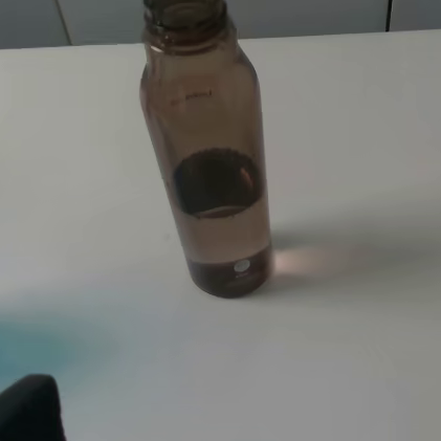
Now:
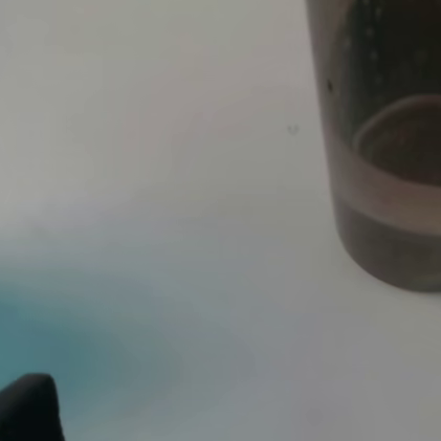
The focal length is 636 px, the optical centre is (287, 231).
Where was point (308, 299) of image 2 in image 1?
[178, 308]
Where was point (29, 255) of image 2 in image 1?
[21, 306]
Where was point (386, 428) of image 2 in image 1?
[220, 360]
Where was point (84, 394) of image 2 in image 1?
[56, 368]
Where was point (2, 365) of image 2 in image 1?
[8, 361]
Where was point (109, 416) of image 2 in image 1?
[71, 376]
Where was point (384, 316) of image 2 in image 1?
[218, 311]
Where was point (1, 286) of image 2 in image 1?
[5, 323]
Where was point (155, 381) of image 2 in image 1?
[97, 357]
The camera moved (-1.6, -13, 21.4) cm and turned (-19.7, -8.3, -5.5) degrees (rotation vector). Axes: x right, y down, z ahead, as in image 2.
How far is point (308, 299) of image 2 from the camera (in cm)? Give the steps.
Same point in image 1: (178, 308)
Lens distortion: small
Corrected for the turn = (178, 308) rotated by (19.7, 8.3, 5.5) degrees = (274, 80)
Disparity in y = 80 - 299 = -219 px
Pixels from centre = 80 - 231 = -151 px
Depth = (focal length * move down - pixels from centre * move ahead) / disparity = (636 * (-13) - (-151) * 21.4) / (-219) = (-8268 - (-3231.4)) / (-219) = -5036.6 / (-219) = 23.0 cm
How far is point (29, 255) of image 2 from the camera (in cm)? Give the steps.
Same point in image 1: (21, 306)
Lens distortion: small
Corrected for the turn = (21, 306) rotated by (19.7, 8.3, 5.5) degrees = (124, 65)
Disparity in y = 65 - 255 = -190 px
Pixels from centre = 65 - 231 = -166 px
Depth = (focal length * move down - pixels from centre * move ahead) / disparity = (636 * (-13) - (-166) * 21.4) / (-190) = (-8268 - (-3552.4)) / (-190) = -4715.6 / (-190) = 24.8 cm
